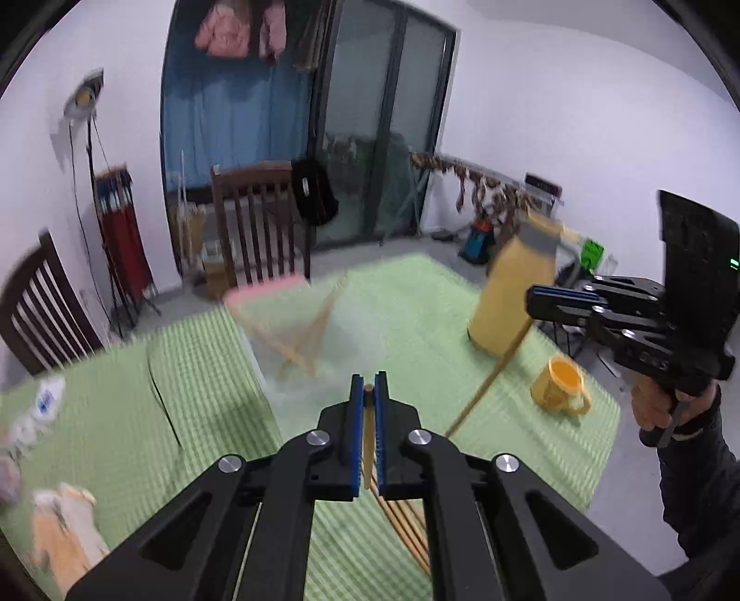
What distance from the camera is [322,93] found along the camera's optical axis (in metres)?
1.536

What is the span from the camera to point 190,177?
7.377 feet

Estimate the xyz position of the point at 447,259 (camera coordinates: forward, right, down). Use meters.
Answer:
(2.672, 0.791, -0.511)

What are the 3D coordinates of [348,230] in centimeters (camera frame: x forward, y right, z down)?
(257.1, -16.6, -75.2)

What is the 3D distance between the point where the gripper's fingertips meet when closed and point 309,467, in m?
0.063

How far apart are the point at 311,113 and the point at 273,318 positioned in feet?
6.516

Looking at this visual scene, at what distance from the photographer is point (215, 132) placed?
2.137 meters

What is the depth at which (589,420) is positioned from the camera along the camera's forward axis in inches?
17.76

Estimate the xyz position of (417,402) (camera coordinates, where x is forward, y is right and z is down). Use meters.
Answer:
(0.472, 0.089, 0.158)

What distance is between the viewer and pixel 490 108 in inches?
81.84

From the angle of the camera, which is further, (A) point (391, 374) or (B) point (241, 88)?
(B) point (241, 88)

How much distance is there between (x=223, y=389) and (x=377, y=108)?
233.1 centimetres

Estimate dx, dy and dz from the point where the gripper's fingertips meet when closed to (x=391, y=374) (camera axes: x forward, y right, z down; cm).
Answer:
(38.5, 4.7, 8.1)

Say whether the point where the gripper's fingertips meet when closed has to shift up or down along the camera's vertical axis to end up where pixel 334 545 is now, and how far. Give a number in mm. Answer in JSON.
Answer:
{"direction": "down", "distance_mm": 262}

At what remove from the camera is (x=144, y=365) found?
1.400 ft

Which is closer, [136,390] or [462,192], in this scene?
[136,390]

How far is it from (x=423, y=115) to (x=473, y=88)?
72.4cm

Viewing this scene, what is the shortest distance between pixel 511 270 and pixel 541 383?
0.236m

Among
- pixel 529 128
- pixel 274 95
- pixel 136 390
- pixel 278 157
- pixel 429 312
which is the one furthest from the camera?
pixel 278 157

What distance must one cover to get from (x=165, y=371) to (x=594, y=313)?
612 millimetres

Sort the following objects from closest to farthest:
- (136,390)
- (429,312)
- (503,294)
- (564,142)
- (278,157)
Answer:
1. (136,390)
2. (503,294)
3. (429,312)
4. (564,142)
5. (278,157)

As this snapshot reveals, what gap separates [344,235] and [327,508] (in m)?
2.469

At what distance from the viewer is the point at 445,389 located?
50.1 cm

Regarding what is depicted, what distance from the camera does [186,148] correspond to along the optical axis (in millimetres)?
2046

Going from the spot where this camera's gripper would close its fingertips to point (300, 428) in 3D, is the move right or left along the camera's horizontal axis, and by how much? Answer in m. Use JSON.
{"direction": "left", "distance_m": 0.079}

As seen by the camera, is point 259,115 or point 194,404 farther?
point 259,115

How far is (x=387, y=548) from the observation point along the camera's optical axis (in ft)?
0.892
